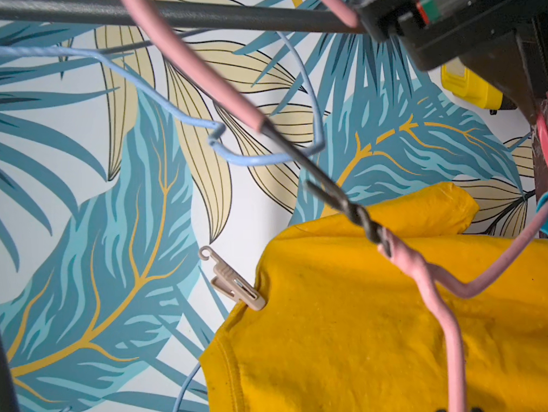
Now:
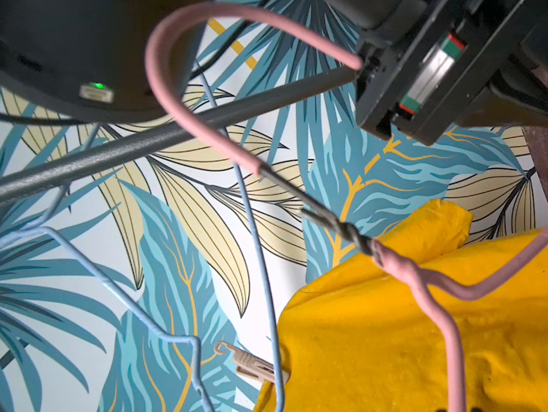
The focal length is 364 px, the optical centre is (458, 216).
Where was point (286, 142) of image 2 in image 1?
[308, 87]
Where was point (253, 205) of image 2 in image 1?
[258, 138]
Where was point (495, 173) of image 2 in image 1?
[497, 184]
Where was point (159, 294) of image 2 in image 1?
[130, 193]
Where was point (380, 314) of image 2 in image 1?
[369, 273]
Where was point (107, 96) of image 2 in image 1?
moved
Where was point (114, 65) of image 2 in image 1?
moved
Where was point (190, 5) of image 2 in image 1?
moved
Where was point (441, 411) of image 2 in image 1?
on the gripper
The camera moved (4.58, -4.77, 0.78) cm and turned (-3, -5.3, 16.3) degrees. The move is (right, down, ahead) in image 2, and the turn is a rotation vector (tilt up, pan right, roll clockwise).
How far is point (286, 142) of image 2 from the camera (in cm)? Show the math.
Match in image 1: (308, 87)
Lens distortion: small, but non-square pixels can throw off triangulation
Estimated depth ≈ 63.4 cm
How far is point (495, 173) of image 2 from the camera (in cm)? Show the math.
Match in image 1: (497, 184)
Lens distortion: small
With the camera's turn undone = (497, 184) rotated by (3, 5.3, -16.3) degrees = (518, 150)
Shift in x = 518 − 495 = 23 px
Pixels from centre = 518 − 458 = 60 px
Depth = (focal length × move right − pixels from centre × move ahead) ÷ shift = (364 × 4.58 − 60 × 0.78) ÷ 23 = (1667.12 − 46.8) ÷ 23 = 1620.32 ÷ 23 = 70.4 cm
